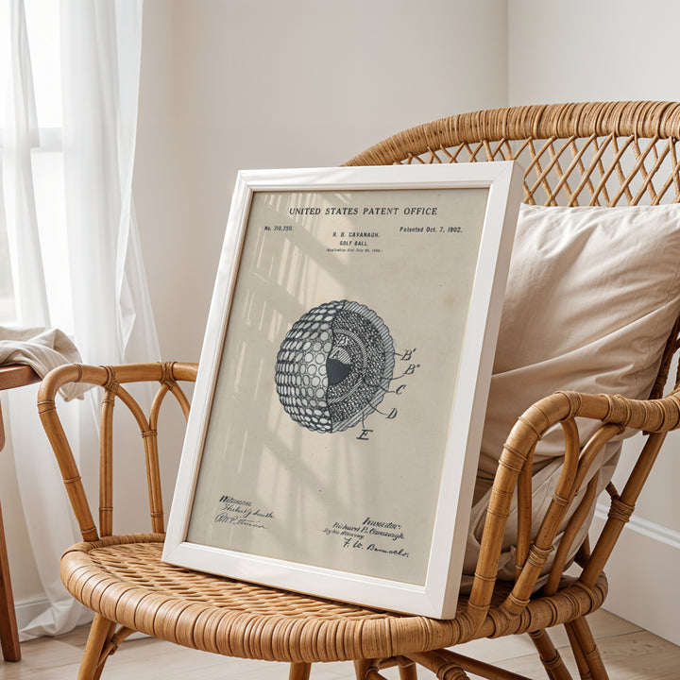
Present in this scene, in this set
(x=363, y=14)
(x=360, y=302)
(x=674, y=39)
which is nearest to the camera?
(x=360, y=302)

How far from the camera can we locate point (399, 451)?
91 centimetres

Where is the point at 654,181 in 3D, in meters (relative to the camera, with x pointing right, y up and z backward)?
(0.67, 0.34, -1.66)

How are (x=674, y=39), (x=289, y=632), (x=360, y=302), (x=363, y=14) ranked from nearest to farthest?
(x=289, y=632), (x=360, y=302), (x=674, y=39), (x=363, y=14)

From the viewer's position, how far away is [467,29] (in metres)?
2.08

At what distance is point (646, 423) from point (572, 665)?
992 millimetres

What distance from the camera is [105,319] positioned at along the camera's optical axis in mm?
1723

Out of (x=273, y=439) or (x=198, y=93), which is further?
(x=198, y=93)

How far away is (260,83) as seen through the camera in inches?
74.6

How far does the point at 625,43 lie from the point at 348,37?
2.17ft

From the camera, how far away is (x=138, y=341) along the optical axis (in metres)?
1.76

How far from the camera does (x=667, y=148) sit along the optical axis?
45.9 inches

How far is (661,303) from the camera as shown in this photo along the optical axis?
0.99 metres

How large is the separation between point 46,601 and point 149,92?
3.90 ft

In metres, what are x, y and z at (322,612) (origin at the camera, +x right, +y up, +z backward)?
(-0.02, -0.29, -0.84)

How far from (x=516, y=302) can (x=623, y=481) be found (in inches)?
35.8

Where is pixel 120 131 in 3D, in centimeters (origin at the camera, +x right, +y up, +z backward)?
(-48, 46, -172)

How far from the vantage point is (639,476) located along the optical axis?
36.8 inches

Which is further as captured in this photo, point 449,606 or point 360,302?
point 360,302

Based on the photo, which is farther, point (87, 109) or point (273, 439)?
point (87, 109)

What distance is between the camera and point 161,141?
72.8 inches

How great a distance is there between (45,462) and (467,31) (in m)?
1.51

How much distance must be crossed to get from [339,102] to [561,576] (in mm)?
1383
